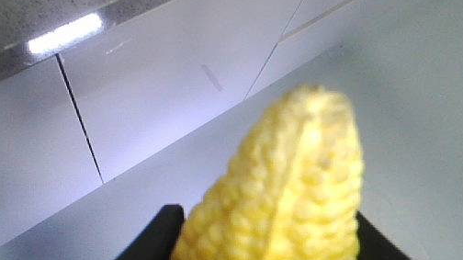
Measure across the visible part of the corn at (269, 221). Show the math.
Physical span ~ 3.5 cm
Edge pixels: (188, 218), (357, 226)
Apparent span = sqrt((357 - 188)**2 + (226 - 218)**2) = 169 px
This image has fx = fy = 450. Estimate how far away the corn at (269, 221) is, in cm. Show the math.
Distance from the camera = focal length * physical span / apparent span = 450 * 3.5 / 169 = 9.3 cm
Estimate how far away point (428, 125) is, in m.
1.468
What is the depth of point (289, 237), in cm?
8.5
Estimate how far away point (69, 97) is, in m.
0.542
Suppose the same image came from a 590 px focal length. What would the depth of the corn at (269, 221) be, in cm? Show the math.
Distance from the camera = focal length * physical span / apparent span = 590 * 3.5 / 169 = 12.2 cm
